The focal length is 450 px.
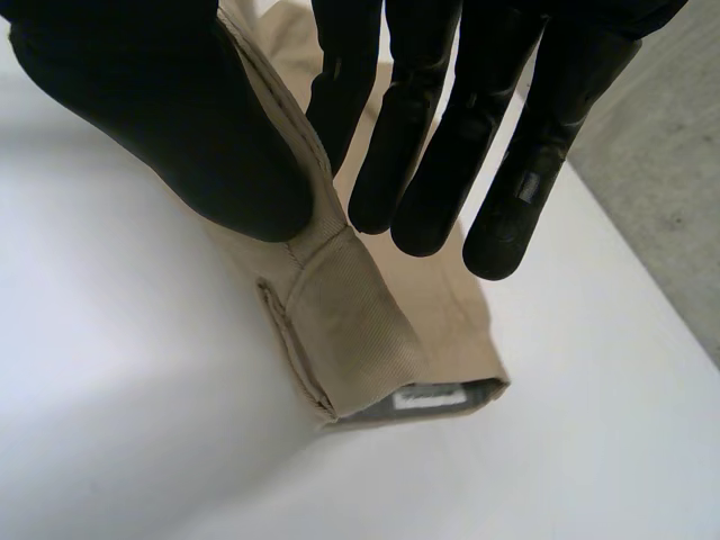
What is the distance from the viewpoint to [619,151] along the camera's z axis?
704mm

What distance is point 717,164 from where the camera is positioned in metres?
0.611

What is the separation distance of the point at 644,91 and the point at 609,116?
0.056 meters

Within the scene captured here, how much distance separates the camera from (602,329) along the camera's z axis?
0.595 meters

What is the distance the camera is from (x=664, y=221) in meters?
0.671

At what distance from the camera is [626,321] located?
2.037 feet

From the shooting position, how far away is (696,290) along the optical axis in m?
0.653

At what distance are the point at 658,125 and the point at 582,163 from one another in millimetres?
122

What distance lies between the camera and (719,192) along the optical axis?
2.019 ft

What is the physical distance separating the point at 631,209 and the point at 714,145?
0.135 m

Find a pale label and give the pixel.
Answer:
(433, 401)

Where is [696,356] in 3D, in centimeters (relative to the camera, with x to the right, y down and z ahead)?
(49.5, 13.1, 63.8)

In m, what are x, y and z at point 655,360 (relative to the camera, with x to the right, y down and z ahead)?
(0.409, 0.129, 0.600)

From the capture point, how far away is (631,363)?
57.8 cm

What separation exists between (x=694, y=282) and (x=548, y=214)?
239mm
